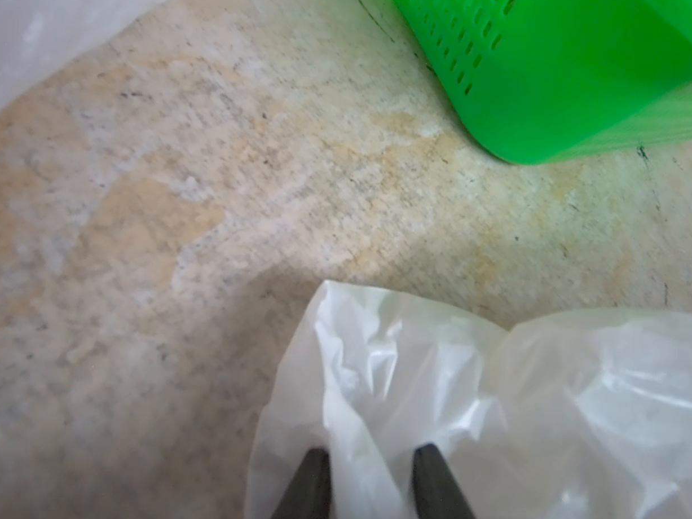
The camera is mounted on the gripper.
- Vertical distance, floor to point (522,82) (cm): 4
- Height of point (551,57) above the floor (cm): 5
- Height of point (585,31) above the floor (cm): 7
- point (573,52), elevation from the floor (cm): 6
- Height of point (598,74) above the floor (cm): 6
